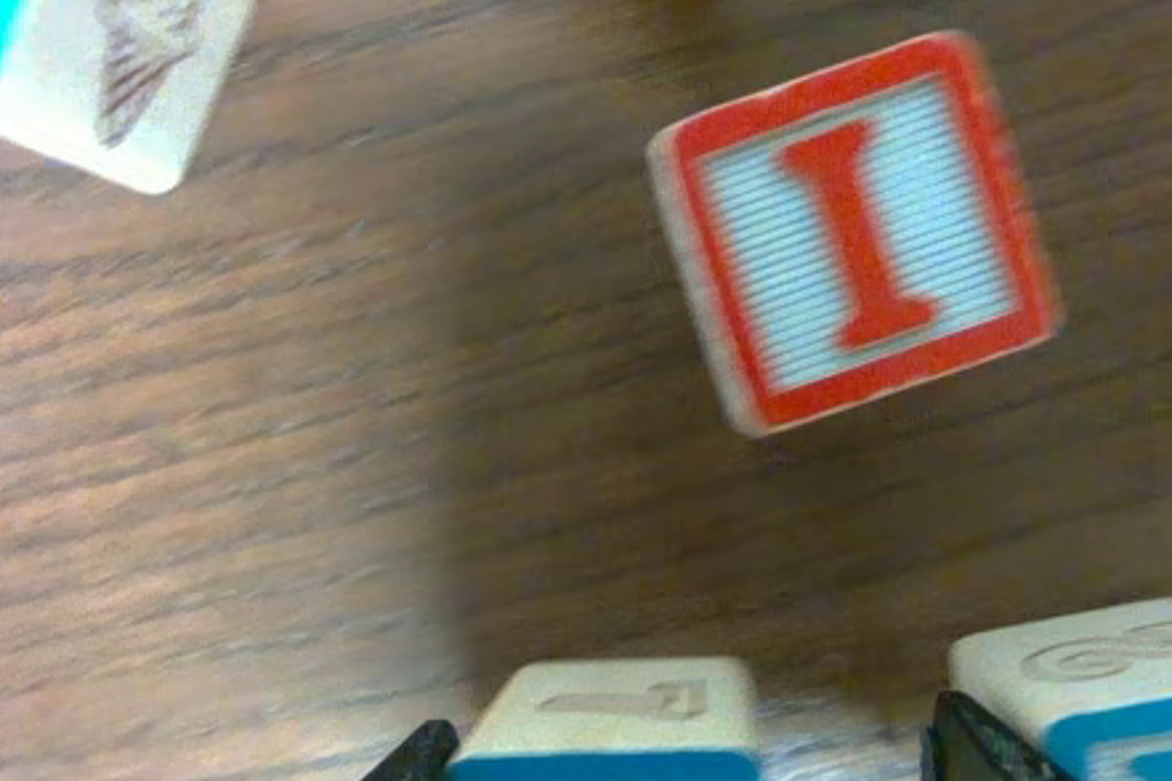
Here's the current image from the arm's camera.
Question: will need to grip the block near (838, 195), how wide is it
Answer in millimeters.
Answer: Approx. 31 millimeters

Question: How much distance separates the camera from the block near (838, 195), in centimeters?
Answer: Approx. 8 centimeters

